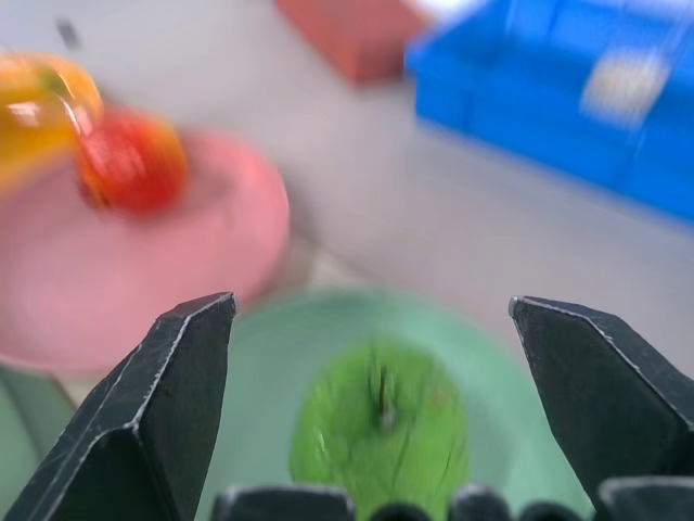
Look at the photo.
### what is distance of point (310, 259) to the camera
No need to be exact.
28cm

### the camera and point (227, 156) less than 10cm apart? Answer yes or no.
no

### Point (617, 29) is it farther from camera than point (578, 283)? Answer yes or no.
yes

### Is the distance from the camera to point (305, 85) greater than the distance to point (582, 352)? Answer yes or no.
yes

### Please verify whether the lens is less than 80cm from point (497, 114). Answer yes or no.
yes

